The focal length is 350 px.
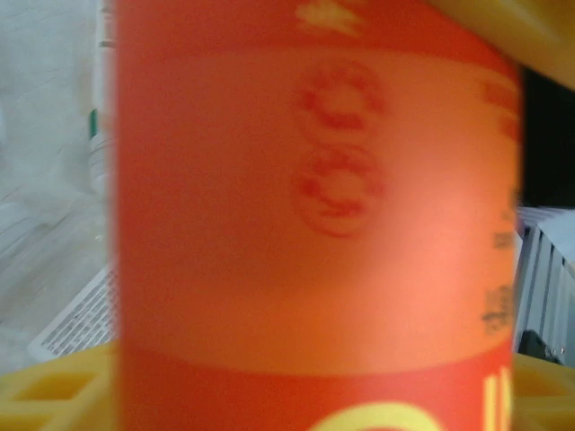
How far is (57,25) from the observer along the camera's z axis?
0.868 ft

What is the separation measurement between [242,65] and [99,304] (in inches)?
6.29

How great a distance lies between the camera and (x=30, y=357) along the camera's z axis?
0.601 feet

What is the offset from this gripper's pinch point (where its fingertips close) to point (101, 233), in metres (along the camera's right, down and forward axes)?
(-0.117, -0.025, 0.132)

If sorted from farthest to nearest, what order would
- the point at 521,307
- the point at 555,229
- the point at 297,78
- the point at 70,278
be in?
the point at 555,229, the point at 521,307, the point at 70,278, the point at 297,78

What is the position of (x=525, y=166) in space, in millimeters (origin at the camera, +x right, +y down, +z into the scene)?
(61, -13, 87)

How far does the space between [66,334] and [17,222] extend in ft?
0.304

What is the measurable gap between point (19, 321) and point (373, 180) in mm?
220

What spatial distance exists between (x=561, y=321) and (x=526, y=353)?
5.65 inches

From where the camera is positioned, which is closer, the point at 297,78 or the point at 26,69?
the point at 297,78

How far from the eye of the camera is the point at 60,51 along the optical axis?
10.14 inches

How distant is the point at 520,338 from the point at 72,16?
0.563m

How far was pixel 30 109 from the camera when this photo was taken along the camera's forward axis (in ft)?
0.758

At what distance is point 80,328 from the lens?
0.511 ft

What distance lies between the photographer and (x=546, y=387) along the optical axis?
66 millimetres

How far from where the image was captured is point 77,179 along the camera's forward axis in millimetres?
230

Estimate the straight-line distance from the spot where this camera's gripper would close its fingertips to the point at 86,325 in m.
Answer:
0.111

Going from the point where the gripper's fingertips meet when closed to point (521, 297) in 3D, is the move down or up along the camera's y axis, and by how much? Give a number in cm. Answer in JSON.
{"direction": "down", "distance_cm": 7.1}

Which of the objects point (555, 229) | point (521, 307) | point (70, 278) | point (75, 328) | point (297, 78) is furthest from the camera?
point (555, 229)

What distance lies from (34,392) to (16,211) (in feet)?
0.592

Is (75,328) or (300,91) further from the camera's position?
(75,328)

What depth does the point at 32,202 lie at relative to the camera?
0.211 meters

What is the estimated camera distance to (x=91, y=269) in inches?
8.42

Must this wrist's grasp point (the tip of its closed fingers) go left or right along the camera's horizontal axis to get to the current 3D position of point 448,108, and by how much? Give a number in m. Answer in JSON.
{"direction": "right", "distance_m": 0.018}

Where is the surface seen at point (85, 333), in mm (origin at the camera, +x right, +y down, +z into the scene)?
(-88, 52, 156)

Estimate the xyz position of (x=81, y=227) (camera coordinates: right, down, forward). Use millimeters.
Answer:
(-126, 7, 220)

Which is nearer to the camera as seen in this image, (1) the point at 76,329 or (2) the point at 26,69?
(1) the point at 76,329
